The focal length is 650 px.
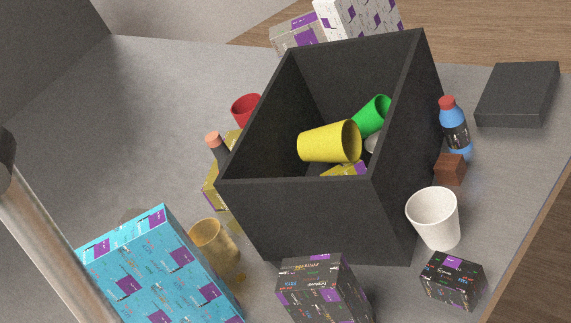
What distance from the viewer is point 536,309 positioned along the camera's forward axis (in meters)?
1.863

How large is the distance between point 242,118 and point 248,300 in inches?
18.07

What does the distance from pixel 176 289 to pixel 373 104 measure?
1.748ft

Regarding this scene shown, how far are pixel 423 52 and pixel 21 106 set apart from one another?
5.291 ft

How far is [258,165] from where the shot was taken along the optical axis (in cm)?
124.6

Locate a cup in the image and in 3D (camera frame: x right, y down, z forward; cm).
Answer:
(433, 211), at (26.0, 8.8, 113.6)

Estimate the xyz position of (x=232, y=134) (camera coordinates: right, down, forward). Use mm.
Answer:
(-123, -63, 1497)

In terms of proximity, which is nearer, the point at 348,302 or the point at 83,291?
the point at 83,291

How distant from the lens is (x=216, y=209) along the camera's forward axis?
142.4 cm

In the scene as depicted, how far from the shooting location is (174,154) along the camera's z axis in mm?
1681

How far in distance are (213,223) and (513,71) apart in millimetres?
685

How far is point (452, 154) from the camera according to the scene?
1.209m

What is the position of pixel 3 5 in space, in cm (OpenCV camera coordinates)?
(-95.8, -53.2, 219.5)

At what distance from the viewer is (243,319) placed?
116.9cm

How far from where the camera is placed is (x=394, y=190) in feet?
3.500

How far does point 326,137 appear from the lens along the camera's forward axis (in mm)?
1252

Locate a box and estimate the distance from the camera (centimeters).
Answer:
(454, 280), 99.4 centimeters

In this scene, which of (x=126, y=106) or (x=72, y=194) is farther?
(x=126, y=106)

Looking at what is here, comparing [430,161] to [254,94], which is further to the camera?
[254,94]
